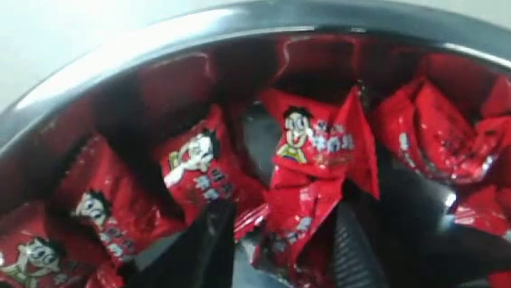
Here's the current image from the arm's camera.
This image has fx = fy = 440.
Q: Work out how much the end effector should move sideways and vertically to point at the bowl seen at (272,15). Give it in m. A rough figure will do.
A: 0.00 m to the left and 0.06 m up
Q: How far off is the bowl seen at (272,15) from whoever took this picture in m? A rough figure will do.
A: 0.10 m
